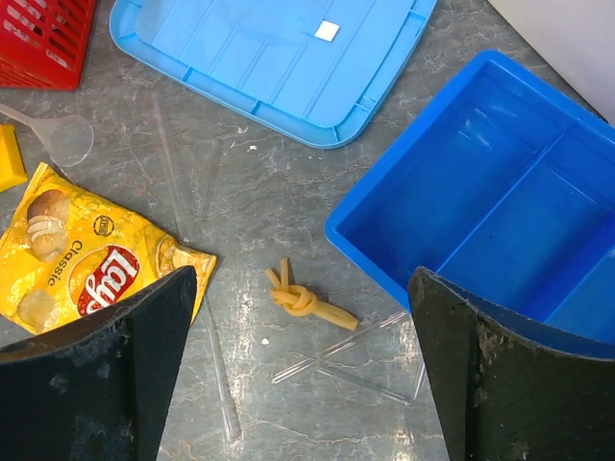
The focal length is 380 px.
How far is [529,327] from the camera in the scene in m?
0.09

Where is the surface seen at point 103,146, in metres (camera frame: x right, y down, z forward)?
(-0.239, -0.101, 0.440)

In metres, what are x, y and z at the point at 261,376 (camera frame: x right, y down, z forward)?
(-0.044, 0.143, 0.373)

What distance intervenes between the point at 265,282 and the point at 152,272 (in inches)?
4.77

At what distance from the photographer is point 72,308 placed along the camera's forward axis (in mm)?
396

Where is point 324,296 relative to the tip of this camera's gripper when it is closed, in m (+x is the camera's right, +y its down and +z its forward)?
(0.020, 0.046, 0.223)

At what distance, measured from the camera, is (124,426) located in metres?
0.09

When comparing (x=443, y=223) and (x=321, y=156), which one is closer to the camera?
(x=443, y=223)

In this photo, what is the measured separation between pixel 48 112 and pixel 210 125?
21.7cm

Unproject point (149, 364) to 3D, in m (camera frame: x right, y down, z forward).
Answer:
(-0.044, 0.038, 0.106)

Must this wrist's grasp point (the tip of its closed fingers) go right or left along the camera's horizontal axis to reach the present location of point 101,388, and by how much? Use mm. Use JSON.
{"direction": "left", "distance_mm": 43}

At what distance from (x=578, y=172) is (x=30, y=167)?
0.59 m

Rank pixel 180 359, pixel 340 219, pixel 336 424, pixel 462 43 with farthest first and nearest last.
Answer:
pixel 462 43 → pixel 336 424 → pixel 340 219 → pixel 180 359

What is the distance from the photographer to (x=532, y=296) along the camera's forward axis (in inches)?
13.14

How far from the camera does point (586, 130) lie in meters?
0.28

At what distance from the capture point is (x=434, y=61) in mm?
386

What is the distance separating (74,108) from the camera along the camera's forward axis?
45.4 centimetres

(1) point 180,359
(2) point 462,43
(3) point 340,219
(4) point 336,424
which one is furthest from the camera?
(2) point 462,43

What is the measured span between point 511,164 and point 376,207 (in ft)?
0.44

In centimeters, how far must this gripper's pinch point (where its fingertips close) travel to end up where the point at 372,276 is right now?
14.6

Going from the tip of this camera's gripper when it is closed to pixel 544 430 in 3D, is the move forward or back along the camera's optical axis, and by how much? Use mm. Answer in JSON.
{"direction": "back", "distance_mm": 81}

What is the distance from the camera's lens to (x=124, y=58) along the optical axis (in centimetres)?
45.1

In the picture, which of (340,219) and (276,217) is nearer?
(340,219)

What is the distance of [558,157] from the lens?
324 millimetres

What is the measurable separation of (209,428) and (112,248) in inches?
8.43

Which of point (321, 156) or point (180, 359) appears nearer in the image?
point (180, 359)

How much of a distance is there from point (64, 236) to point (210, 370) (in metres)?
0.22
